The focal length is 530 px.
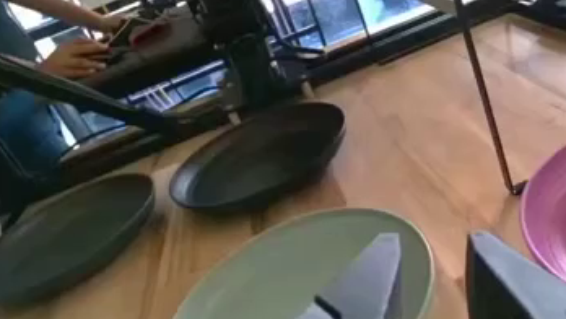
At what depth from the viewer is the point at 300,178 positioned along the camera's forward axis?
489 millimetres

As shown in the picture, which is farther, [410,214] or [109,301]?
[109,301]

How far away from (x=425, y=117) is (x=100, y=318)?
1.150ft

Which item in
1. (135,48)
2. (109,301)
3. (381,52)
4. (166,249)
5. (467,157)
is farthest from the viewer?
(135,48)

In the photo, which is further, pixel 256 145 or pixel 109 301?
pixel 256 145

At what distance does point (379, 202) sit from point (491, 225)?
107 mm

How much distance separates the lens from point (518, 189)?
37.1 cm

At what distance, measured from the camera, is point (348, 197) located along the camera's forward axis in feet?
1.526

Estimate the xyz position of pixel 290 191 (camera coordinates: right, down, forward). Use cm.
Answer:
(0.9, 2.9, 49.8)

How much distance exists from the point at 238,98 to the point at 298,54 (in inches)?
4.79

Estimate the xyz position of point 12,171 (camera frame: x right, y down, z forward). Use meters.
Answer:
(-0.353, 0.016, 0.777)

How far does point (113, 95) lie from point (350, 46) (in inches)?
21.64

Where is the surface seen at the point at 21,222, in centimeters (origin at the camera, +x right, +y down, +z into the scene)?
(-29.0, 7.1, 65.9)

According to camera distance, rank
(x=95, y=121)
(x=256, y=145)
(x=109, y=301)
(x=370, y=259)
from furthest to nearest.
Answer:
(x=95, y=121), (x=256, y=145), (x=109, y=301), (x=370, y=259)

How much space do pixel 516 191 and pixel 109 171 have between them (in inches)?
23.01

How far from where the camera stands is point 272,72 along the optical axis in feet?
2.427

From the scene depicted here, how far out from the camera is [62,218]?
66.2 cm

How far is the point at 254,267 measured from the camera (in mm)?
421

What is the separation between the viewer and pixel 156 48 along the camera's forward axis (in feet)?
3.612

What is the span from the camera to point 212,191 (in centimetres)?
57.9

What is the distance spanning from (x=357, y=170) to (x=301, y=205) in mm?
64

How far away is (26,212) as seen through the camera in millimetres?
780

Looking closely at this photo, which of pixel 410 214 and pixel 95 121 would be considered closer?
pixel 410 214
